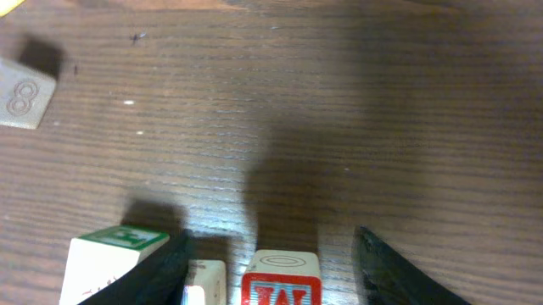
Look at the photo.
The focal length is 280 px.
Input: Is the dragonfly-marked cube near (108, 251) closer to the right or left edge of the photo?
A: right
B: left
Output: B
Input: Passing an item from the spot of the dragonfly-marked cube near (108, 251) to the spot of the red-edged block near (282, 276), which image direction does it move: right or left?
A: right
B: left
Output: A
